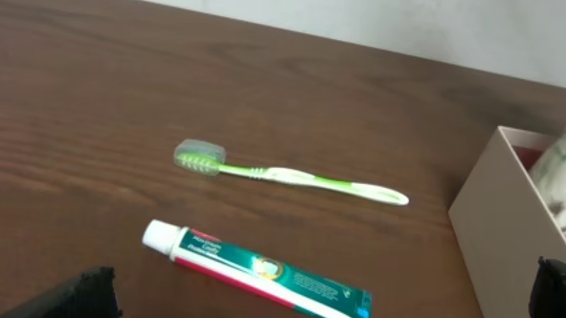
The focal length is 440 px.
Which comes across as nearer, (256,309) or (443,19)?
(256,309)

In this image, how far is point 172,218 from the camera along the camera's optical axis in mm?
305

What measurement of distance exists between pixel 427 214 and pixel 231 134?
0.18 meters

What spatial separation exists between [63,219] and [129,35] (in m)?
0.27

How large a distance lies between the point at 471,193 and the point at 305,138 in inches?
6.09

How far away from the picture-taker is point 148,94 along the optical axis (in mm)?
410

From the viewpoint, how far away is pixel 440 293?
0.30 metres

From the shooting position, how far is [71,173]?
0.32 metres

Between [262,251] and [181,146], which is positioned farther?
[181,146]

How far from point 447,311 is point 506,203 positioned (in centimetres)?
8.2

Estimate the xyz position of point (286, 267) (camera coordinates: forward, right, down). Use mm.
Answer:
(271, 3, 66)

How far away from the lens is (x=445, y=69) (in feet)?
1.96

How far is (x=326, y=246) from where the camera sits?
31.1cm

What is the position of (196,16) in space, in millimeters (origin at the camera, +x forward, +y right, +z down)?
(561, -110, -184)

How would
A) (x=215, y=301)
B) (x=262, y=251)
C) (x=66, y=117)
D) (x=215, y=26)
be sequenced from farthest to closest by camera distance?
(x=215, y=26)
(x=66, y=117)
(x=262, y=251)
(x=215, y=301)

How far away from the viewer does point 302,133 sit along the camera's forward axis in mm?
410

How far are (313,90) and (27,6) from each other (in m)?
0.33

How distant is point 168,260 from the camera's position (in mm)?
278

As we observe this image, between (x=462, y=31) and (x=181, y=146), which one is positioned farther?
(x=462, y=31)

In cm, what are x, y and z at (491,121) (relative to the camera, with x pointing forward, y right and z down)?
(50.6, 25.2, -4.5)

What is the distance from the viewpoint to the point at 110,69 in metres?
0.43

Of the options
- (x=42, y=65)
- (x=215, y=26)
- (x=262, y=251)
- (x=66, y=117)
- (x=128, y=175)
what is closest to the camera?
(x=262, y=251)
